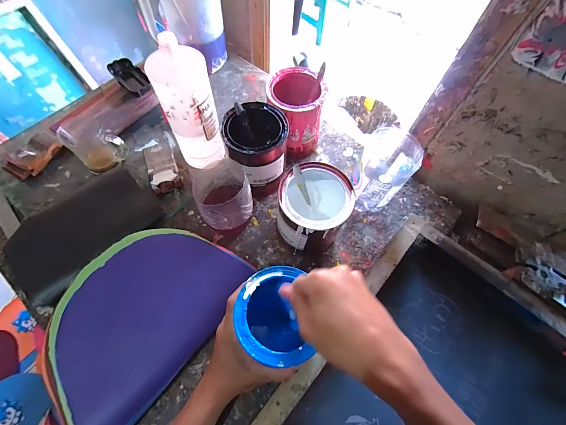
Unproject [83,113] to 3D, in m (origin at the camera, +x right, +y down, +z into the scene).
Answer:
(-0.410, -0.204, 0.567)

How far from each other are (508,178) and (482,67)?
0.714ft

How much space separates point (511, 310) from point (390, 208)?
0.814 feet

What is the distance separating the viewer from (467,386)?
0.414m

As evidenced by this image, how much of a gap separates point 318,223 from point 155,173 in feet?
1.089

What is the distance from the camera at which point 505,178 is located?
1.724 ft

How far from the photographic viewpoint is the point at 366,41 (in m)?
1.878

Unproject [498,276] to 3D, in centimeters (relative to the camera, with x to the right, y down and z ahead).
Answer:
(35.9, 10.6, 46.0)

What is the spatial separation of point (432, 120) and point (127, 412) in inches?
27.59

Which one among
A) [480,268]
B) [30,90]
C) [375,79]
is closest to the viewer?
[480,268]

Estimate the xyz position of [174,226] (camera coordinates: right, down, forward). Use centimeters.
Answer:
(-20.4, 2.6, 51.8)

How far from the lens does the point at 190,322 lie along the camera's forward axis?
43.4 cm

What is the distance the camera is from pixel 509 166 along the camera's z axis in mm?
506

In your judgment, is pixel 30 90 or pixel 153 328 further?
pixel 30 90

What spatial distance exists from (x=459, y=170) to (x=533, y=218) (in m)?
0.160

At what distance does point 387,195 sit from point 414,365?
0.300 m

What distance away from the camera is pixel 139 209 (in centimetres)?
49.7

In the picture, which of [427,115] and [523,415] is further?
[427,115]

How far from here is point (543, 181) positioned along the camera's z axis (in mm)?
483

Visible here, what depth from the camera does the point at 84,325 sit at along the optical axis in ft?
1.352

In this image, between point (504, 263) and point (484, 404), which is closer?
point (484, 404)

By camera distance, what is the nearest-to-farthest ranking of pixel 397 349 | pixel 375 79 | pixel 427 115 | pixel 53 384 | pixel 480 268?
pixel 397 349, pixel 53 384, pixel 480 268, pixel 427 115, pixel 375 79

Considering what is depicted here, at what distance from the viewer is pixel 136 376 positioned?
0.403m
